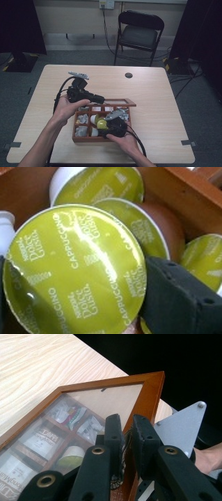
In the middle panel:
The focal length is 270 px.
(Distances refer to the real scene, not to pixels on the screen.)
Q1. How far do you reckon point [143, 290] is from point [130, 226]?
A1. 4.4 centimeters.

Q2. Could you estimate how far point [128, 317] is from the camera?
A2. 8.8 centimeters.

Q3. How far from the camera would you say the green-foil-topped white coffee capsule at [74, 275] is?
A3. 8.5 centimeters.

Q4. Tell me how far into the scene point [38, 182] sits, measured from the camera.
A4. 14.3 centimeters.

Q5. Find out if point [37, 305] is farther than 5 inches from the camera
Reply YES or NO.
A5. NO.

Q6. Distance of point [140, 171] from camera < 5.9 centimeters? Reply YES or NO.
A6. NO.

